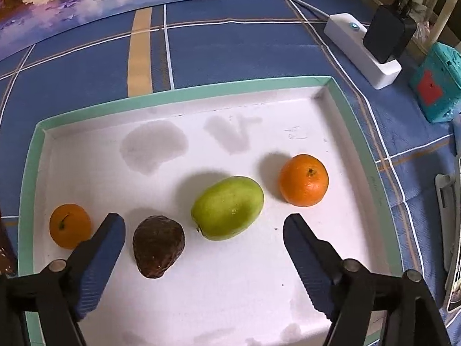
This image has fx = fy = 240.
Question: From this photo, how wide is the green fruit at (230, 204), in cm?
Answer: About 4.8 centimeters

Question: Estimate the distance that separates the tangerine at (302, 181) and the white tray at (230, 318). (Unit: cm)
Answer: About 11.1 centimeters

